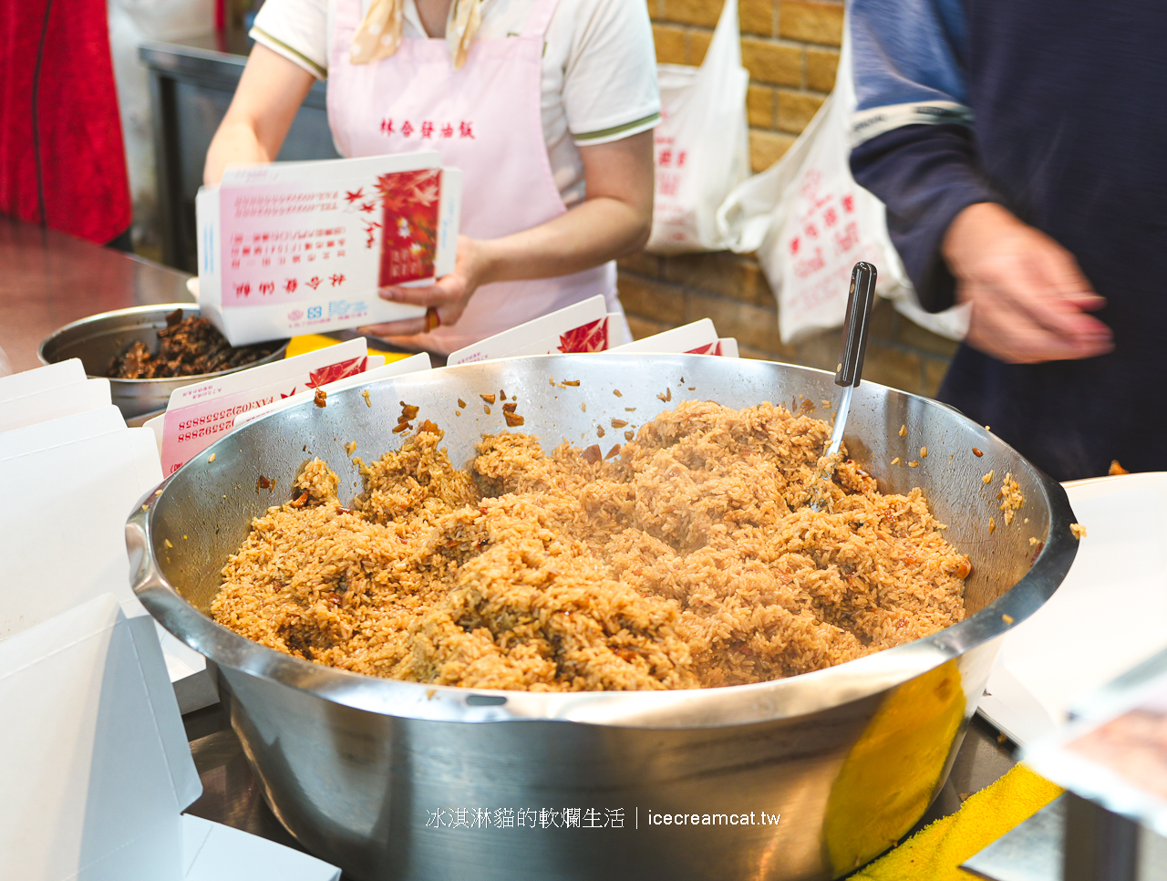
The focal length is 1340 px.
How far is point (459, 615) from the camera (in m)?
0.815
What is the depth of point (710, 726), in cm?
70.2
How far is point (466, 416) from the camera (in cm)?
106.8
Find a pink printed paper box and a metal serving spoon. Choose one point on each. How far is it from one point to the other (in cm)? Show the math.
Pink printed paper box: at (322, 243), depth ≈ 127.5 cm
Metal serving spoon: at (851, 355), depth ≈ 99.9 cm
Offset in the image plane ≈ 46.4 cm
Depth offset = 127.5 − 99.9 = 27.6 cm
Straight-line distance = √(offset in the image plane² + depth offset²) = √(46.4² + 27.6²) = 54.0 cm
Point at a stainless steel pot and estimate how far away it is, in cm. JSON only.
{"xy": [119, 341], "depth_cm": 135.6}
